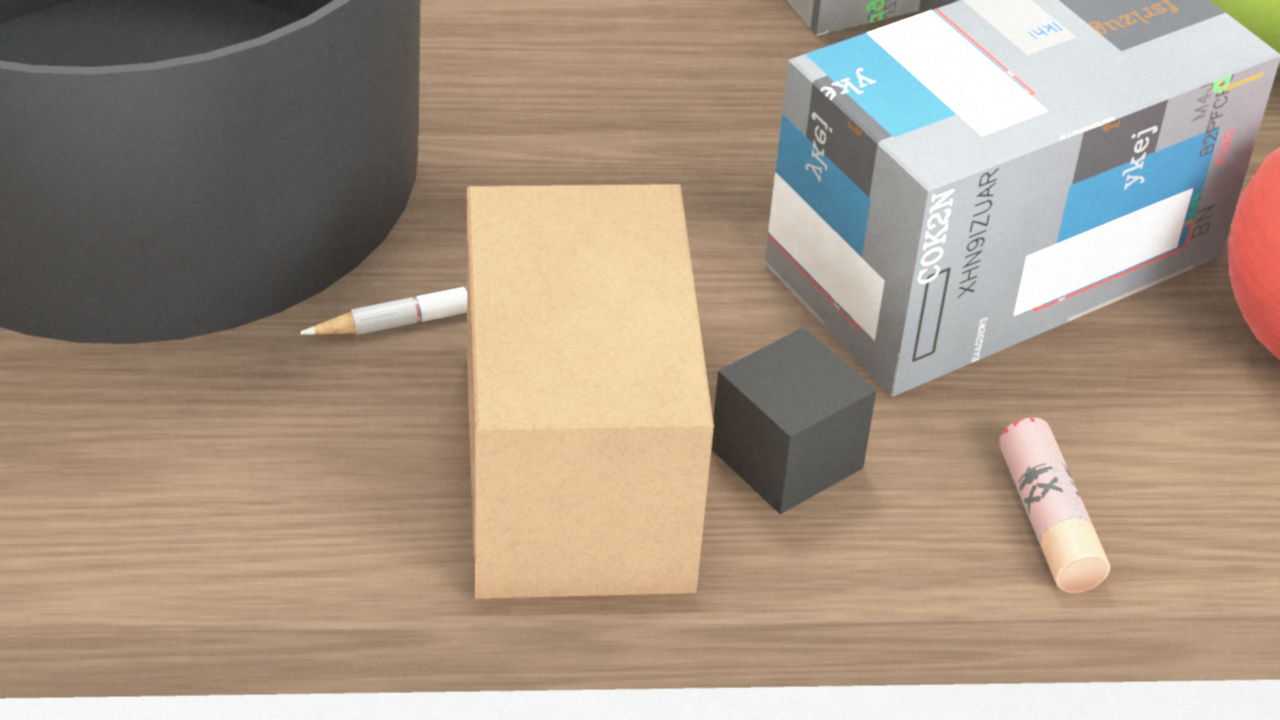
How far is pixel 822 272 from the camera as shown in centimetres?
66.1

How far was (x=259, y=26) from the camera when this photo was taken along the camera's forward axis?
754 mm

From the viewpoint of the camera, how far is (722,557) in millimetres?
607

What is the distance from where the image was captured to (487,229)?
1.969 ft

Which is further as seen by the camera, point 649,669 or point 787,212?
point 787,212

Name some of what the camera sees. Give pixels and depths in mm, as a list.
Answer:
- cube (792,419): 603 mm

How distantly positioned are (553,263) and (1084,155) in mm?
148

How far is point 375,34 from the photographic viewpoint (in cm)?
63.2

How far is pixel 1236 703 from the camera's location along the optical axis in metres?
1.410

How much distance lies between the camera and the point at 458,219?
0.697 m

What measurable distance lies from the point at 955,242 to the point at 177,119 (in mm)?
205

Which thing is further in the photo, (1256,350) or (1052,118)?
(1256,350)

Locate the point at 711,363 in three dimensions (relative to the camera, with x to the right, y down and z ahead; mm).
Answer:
(20, 1, 658)

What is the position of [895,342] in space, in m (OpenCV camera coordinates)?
(0.069, -0.005, 0.640)

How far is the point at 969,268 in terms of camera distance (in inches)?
24.89

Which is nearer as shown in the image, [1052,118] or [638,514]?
[638,514]

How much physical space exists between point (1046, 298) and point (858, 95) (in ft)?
0.281

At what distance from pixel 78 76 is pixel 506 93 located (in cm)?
18.5
